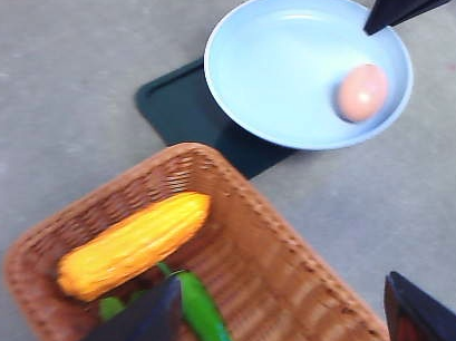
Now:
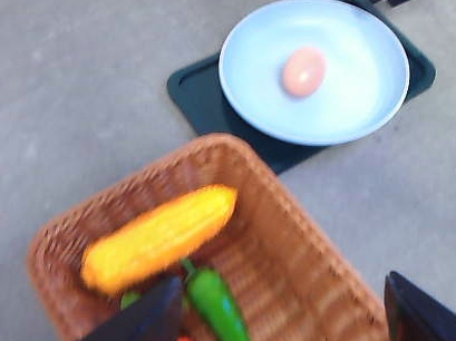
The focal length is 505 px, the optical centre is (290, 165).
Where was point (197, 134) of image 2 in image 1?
[167, 144]
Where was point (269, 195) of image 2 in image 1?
[241, 198]
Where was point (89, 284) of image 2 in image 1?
[66, 292]
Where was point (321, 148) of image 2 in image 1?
[292, 152]
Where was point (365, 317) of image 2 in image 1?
[338, 307]
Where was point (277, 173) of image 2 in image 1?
[248, 177]
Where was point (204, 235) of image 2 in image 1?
[179, 239]
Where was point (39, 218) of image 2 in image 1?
[12, 234]
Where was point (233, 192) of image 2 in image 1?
[206, 197]
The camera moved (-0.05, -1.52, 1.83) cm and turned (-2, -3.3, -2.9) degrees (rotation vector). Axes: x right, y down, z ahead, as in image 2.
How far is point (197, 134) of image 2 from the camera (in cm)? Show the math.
Same point in image 1: (167, 144)
Lens distortion: small
Corrected for the turn = (167, 144) rotated by (2, 3.3, 2.9) degrees = (199, 121)
Disparity in y = 121 - 134 = -13 px
Pixels from centre = 121 - 165 = -44 px
Depth = (focal length * move down - pixels from centre * move ahead) / disparity = (505 * (-1.52) - (-44) * 1.83) / (-13) = (-767.6 - (-80.52)) / (-13) = -687.08 / (-13) = 52.9 cm
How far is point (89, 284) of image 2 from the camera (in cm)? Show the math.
Same point in image 1: (66, 292)
Lens distortion: small
Corrected for the turn = (66, 292) rotated by (2, 3.3, 2.9) degrees = (96, 260)
Disparity in y = 260 - 284 = -24 px
Pixels from centre = 260 - 165 = 95 px
Depth = (focal length * move down - pixels from centre * move ahead) / disparity = (505 * (-1.52) - 95 * 1.83) / (-24) = (-767.6 - 173.85) / (-24) = -941.45 / (-24) = 39.2 cm
